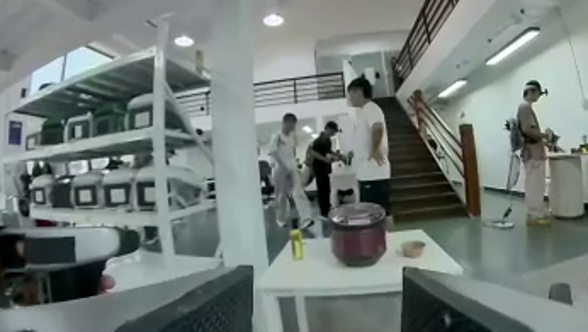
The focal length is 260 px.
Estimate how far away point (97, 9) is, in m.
1.812
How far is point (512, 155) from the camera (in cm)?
251.9
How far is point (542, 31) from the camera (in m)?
2.751
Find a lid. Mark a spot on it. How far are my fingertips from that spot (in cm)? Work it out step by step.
Where the fingertips would meet: pixel (304, 267), depth ≈ 10.7 cm
Lid: pixel (354, 213), depth ≈ 106.3 cm
Forward = object depth − fingertip depth = 106.3 − 10.7 = 95.6 cm
Right of the fingertips ≈ 15.0 cm
Down from the fingertips ≈ 23.3 cm
Total distance = √(forward² + right² + down²) = √(95.6² + 15.0² + 23.3²) = 99.5 cm
